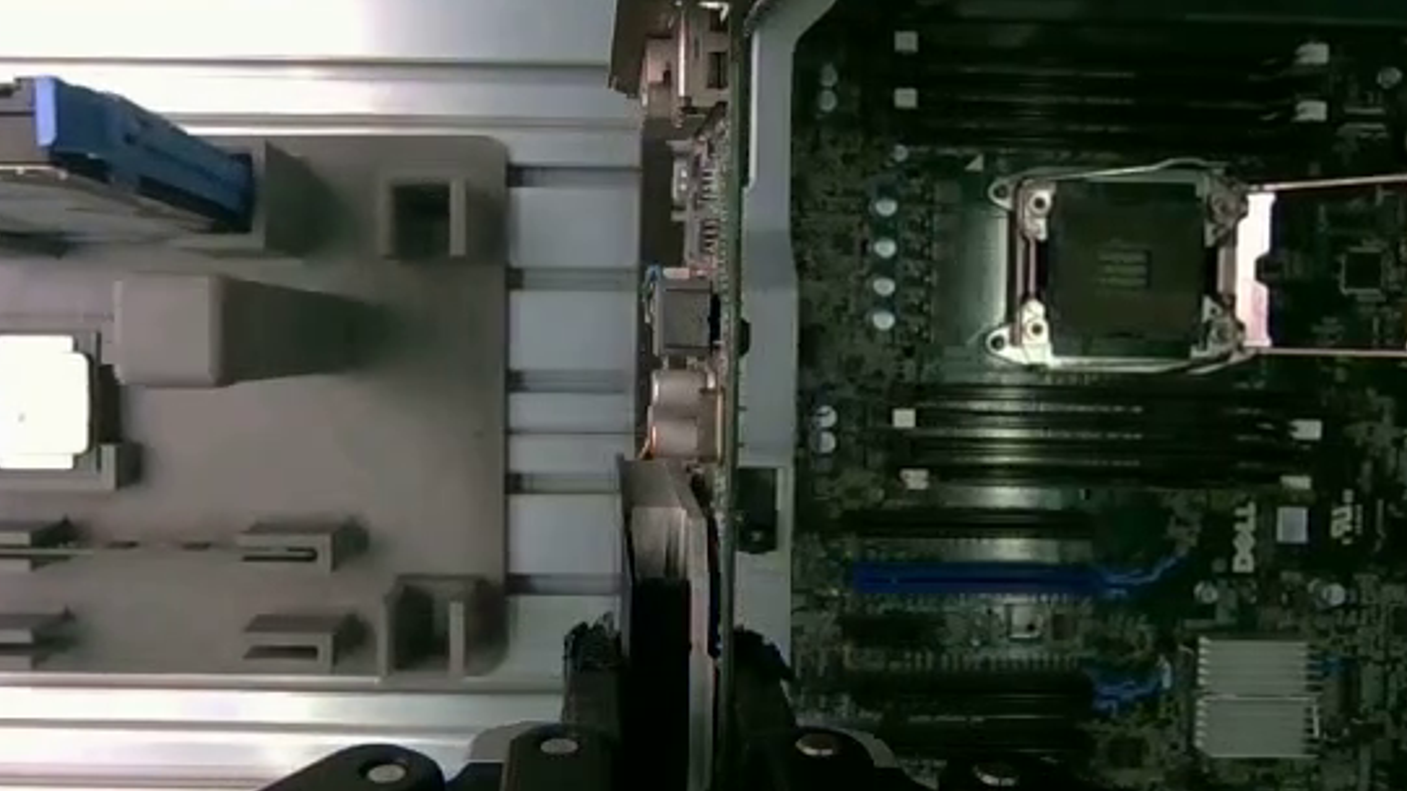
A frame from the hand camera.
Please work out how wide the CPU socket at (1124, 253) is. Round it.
0.08 meters
